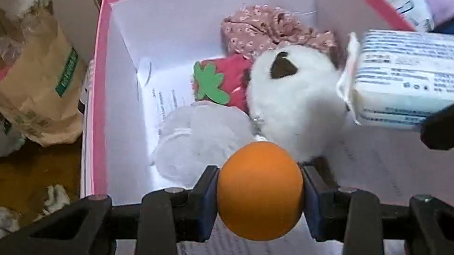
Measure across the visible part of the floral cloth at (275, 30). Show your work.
Real size ≈ 8.3 cm
Opposite edges: (222, 36), (313, 27)
Apparent size = √((313 - 222)² + (36 - 27)²) = 91 px
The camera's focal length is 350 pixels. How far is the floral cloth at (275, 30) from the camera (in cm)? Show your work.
Depth = focal length × real size / apparent size = 350 × 8.3 / 91 = 31.9 cm
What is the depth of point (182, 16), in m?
0.310
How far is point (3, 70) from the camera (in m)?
0.778
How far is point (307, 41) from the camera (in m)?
0.311
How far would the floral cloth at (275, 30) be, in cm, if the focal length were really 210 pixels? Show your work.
Depth = focal length × real size / apparent size = 210 × 8.3 / 91 = 19.2 cm
